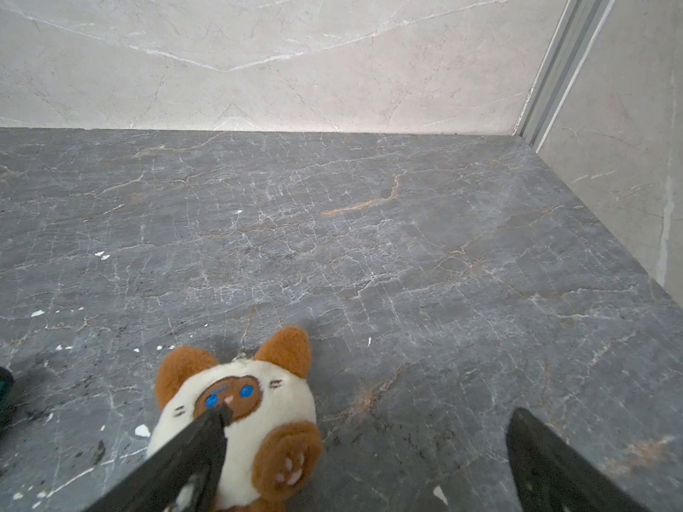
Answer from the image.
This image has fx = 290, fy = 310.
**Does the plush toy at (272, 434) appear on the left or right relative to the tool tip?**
Looks like left.

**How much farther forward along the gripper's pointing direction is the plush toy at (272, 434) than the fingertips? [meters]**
Close to 0.016 m.

